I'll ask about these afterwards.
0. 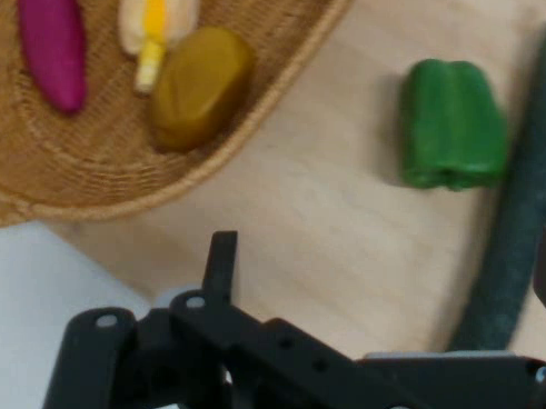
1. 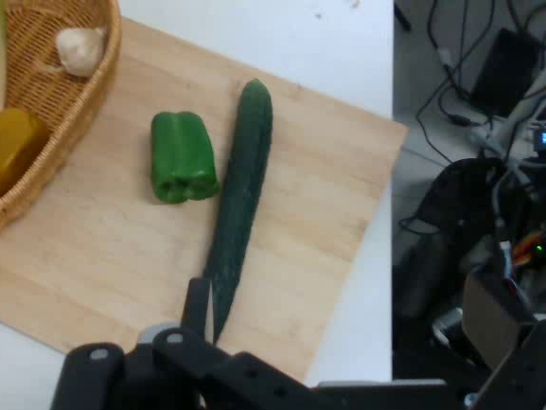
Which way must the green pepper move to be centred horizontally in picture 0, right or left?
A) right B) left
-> B
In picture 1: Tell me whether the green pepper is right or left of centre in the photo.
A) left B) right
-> A
